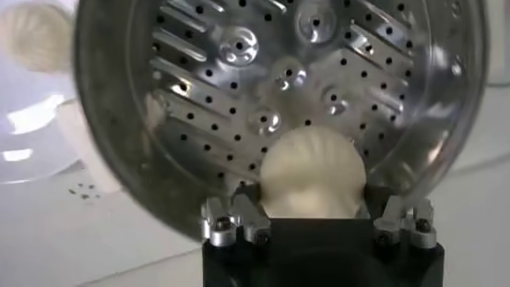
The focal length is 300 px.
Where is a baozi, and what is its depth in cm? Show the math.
Position in the image: (314, 172)
Opposite edges: (260, 172), (365, 172)
Size in the image = 365 - 260 = 105 px
Actual size ≈ 8.1 cm
Distance from the camera = focal length · actual size / size in the image = 300 · 8.1 / 105 = 23.1 cm
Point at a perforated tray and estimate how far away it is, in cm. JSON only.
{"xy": [277, 58], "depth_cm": 27.9}
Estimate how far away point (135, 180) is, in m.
0.230
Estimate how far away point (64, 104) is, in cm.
22.3
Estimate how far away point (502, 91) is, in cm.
49.7
